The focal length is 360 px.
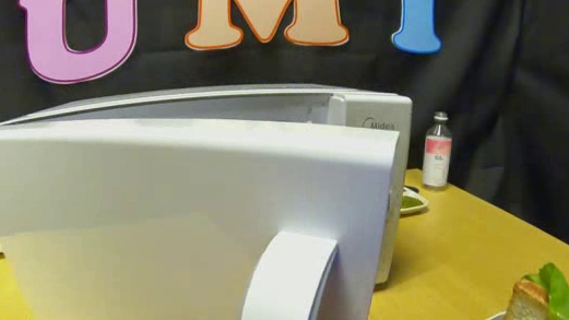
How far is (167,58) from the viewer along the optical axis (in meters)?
0.656

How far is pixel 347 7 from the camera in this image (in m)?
0.714

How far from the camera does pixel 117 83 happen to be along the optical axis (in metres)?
0.644

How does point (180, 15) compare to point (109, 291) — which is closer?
point (109, 291)

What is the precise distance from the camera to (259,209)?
4.50 inches

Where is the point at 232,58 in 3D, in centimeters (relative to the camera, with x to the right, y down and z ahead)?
(-10.5, -24.1, 68.9)

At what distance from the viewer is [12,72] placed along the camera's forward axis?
1.870ft

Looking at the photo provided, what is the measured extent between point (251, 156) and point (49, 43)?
73.7 centimetres

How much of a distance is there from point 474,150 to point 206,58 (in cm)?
76.4

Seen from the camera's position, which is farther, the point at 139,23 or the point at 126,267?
the point at 139,23

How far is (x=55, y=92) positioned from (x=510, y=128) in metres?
1.169

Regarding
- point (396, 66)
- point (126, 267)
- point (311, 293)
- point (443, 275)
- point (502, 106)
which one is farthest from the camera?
point (502, 106)

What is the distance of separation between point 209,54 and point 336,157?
64.6 cm

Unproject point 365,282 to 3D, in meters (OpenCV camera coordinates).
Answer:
(0.028, 0.046, 0.109)

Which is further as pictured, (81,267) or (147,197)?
(81,267)

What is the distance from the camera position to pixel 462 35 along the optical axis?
2.553ft

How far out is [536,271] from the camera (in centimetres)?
39.1

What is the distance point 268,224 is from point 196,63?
0.636m

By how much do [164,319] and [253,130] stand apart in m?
0.120

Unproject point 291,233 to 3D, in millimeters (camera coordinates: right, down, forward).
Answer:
(2, 27, 112)

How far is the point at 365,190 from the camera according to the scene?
3.98 inches

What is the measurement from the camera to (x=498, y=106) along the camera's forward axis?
0.869 m

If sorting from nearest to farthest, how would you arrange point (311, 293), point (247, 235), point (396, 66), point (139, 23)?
point (311, 293)
point (247, 235)
point (139, 23)
point (396, 66)
